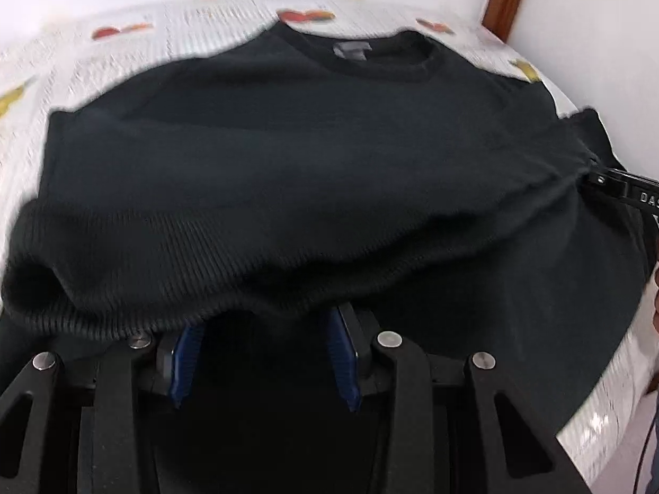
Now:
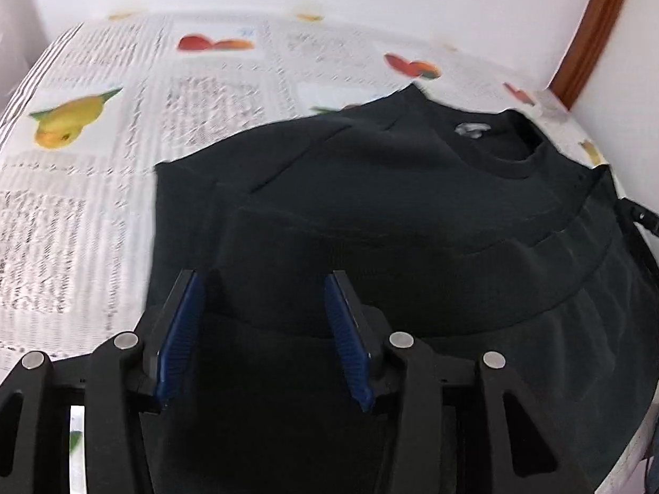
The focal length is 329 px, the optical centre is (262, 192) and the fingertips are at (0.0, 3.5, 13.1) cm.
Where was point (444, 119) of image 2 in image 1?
[315, 43]
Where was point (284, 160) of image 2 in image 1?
[148, 94]
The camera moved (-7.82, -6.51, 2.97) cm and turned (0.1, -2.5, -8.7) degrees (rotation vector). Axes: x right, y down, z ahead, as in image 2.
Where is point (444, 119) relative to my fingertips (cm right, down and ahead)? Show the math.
In image 1: (315, 43)
Lens distortion: too large to triangulate
Depth ≈ 24.7 cm
Right of the camera ≈ 15.7 cm
Down from the camera ≈ -6.3 cm
Offset = (right, down, depth) - fingertips = (15.7, -6.3, 24.7) - (0.0, 3.5, 13.1) = (15.7, -9.8, 11.6) cm
Would the fingertips close on that exact spot? no
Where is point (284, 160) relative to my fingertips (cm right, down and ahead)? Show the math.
In image 1: (148, 94)
Lens distortion: too large to triangulate
Depth ≈ 20.7 cm
Right of the camera = (x - centre x) · depth / focal length = (284 - 262) · 20.7 / 329 = 1.4 cm
Down from the camera = (y - centre y) · depth / focal length = (160 - 192) · 20.7 / 329 = -2.0 cm
Offset = (right, down, depth) - fingertips = (1.4, -2.0, 20.7) - (0.0, 3.5, 13.1) = (1.4, -5.5, 7.6) cm
Would the fingertips close on that exact spot? no
